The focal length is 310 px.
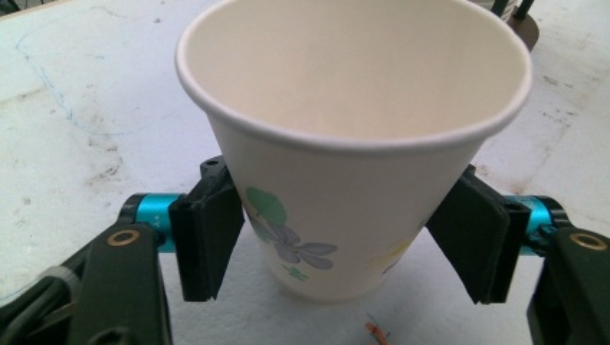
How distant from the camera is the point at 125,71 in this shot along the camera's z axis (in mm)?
207

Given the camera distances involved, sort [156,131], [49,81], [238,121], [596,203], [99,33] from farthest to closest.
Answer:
[99,33], [49,81], [156,131], [596,203], [238,121]

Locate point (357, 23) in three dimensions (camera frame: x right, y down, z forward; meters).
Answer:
(0.014, -0.039, 0.081)

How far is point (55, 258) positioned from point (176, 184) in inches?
2.12

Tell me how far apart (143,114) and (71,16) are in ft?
0.52

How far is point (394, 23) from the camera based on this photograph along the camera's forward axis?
0.253 ft

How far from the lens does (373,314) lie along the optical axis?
109mm

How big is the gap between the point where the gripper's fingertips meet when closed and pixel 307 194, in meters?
0.06

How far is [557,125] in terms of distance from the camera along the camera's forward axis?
0.17 m

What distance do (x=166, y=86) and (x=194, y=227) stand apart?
15.5cm

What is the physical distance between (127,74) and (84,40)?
65 millimetres

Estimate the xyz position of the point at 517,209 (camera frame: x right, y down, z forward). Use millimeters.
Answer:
(45, 8, 66)

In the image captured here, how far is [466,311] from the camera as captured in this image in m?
0.11

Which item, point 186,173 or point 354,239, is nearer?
point 354,239

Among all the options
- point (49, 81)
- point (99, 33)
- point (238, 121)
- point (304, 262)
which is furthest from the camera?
point (99, 33)

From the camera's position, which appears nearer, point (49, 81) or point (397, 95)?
point (397, 95)

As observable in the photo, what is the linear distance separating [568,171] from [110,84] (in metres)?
0.26

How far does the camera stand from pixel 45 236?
0.430ft

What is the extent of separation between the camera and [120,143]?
0.542 feet

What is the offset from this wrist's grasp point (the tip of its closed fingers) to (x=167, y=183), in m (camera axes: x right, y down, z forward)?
(-0.075, -0.002, 0.034)

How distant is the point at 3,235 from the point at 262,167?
0.15m

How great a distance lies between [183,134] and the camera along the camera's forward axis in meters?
0.17

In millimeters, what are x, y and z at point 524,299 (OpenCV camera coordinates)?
(78, 45, 110)

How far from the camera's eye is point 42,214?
0.452 ft

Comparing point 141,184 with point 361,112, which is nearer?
point 361,112

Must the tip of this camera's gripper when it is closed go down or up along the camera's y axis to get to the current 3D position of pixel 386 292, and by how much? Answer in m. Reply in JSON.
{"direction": "down", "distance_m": 0.036}

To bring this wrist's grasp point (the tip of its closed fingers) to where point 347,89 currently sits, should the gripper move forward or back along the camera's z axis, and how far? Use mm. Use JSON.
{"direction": "back", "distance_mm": 24}
